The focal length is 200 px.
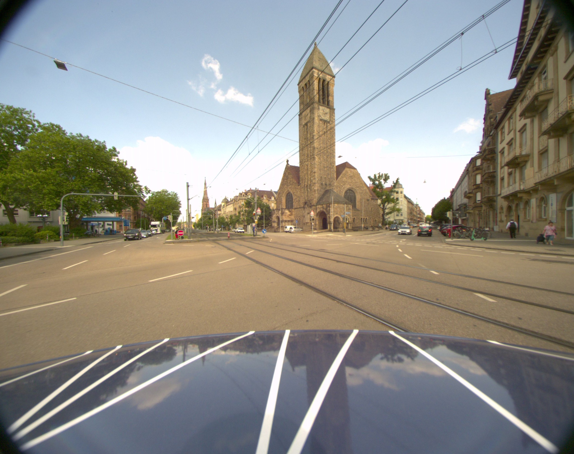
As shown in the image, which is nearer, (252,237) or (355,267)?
(355,267)

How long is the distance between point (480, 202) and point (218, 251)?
4960 centimetres

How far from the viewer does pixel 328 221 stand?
4652 centimetres

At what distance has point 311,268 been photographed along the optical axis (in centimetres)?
845

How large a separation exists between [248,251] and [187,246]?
7716 mm

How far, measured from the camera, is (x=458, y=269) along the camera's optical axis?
8.18 metres

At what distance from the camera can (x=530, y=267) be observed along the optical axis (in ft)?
28.9

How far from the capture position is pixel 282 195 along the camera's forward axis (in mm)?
64154

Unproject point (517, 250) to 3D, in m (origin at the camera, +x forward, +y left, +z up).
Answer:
(13.95, -15.90, -1.44)

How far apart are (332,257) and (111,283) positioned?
378 inches

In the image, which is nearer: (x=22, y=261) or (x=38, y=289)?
(x=38, y=289)

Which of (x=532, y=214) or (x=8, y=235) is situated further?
(x=8, y=235)

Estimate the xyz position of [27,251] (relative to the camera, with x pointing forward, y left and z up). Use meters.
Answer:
(16.41, 21.22, -1.84)

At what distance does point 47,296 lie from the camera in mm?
5243

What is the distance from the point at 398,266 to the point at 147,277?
982cm

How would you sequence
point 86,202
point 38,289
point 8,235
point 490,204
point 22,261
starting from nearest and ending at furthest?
point 38,289 → point 22,261 → point 8,235 → point 490,204 → point 86,202

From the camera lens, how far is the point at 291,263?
966cm

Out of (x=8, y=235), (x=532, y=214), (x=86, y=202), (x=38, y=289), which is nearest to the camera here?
(x=38, y=289)

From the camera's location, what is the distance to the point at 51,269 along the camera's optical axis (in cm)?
933

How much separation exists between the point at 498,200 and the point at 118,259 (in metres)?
43.9

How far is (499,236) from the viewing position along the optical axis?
25.3 m

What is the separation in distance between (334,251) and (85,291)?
482 inches

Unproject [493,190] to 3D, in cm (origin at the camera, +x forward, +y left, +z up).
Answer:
(3191, -3243, 613)
